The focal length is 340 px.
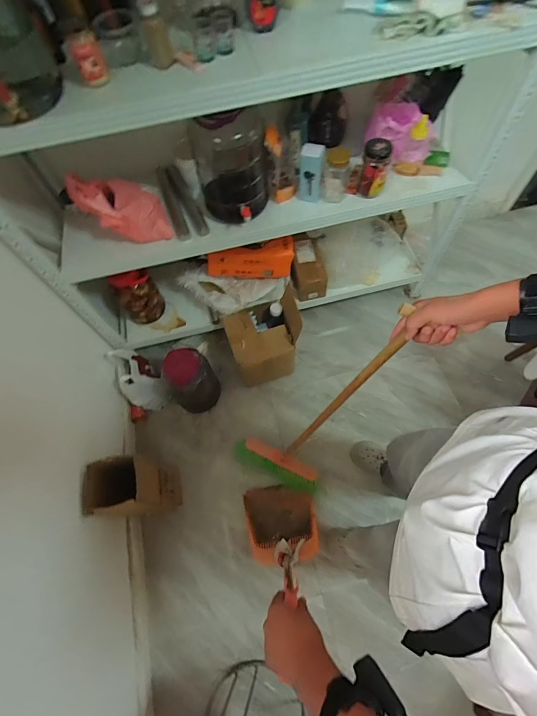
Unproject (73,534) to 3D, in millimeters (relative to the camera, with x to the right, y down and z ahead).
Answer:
(-769, 694, 1330)

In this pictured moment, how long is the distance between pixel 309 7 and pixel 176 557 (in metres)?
1.692

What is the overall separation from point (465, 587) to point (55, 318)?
4.697 ft

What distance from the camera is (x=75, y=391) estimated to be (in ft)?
4.651

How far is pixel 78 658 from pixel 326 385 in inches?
50.75

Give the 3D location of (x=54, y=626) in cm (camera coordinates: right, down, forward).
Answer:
(-71.4, 89.8, 112.8)

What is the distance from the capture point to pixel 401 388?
1.519 metres

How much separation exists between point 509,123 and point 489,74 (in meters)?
0.180

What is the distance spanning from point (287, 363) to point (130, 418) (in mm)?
722

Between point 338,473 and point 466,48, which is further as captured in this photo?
point 338,473

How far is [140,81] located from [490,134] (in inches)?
44.98

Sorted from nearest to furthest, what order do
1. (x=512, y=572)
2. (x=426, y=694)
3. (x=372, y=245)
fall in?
(x=512, y=572)
(x=426, y=694)
(x=372, y=245)

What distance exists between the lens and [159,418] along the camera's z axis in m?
1.498

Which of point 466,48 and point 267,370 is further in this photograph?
point 267,370

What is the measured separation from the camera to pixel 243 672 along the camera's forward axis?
3.648 ft

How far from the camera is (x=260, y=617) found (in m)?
1.199

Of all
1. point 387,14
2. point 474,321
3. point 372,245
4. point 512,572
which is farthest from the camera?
point 372,245

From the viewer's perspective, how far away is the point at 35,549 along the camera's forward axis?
1228 millimetres

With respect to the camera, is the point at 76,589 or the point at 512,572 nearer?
the point at 512,572

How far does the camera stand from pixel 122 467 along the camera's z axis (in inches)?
40.77

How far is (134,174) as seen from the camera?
132.0cm

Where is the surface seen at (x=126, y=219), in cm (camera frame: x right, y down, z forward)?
(-41.6, -40.6, 99.0)

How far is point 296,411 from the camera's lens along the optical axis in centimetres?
146.2
